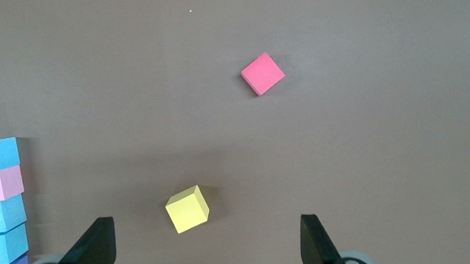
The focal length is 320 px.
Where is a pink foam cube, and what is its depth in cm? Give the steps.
Location: (262, 75)
Endpoints: (249, 84), (275, 64)
Size in the image = √((275 - 249)² + (84 - 64)²) = 33 px
Real size ≈ 6.1 cm
Depth = focal length · real size / size in the image = 320 · 6.1 / 33 = 59.2 cm
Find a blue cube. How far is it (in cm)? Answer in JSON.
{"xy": [0, 249], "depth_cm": 61.3}
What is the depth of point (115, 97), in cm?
66.0
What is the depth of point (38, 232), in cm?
67.4
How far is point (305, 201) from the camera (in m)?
0.653
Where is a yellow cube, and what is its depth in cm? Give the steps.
Location: (188, 209)
Endpoints: (179, 192), (195, 225)
Size in the image = √((195 - 179)² + (225 - 192)²) = 37 px
Real size ≈ 7.1 cm
Depth = focal length · real size / size in the image = 320 · 7.1 / 37 = 61.4 cm
